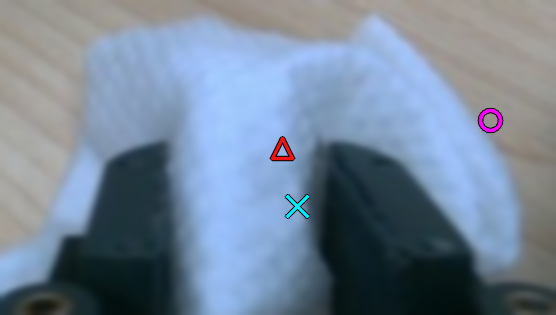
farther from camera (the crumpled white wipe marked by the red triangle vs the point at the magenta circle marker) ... The point at the magenta circle marker.
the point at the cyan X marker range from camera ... 3.7 in.
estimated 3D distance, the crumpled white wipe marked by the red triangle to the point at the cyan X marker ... 0.3 in.
